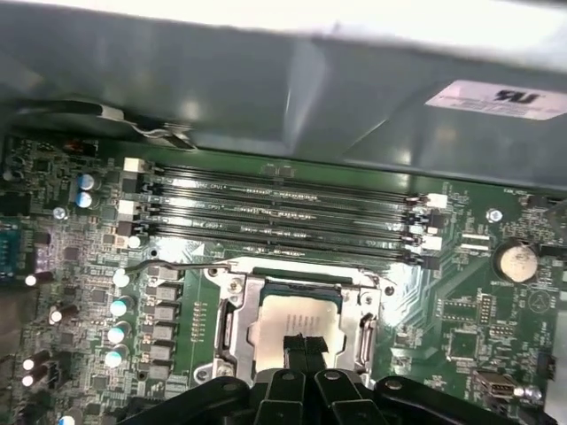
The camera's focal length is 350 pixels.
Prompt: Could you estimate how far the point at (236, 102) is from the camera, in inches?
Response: Close to 4.4 inches.

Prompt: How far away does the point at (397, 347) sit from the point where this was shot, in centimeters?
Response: Looks like 19.2 centimeters.

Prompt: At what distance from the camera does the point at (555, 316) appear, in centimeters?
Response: 19.4 centimeters, roughly.

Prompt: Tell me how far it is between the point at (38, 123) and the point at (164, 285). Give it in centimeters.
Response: Roughly 9.6 centimeters.

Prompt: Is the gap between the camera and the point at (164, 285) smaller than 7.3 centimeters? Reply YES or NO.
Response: NO.

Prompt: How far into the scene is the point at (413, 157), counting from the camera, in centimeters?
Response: The camera is 15.4 centimeters from the point at (413, 157).

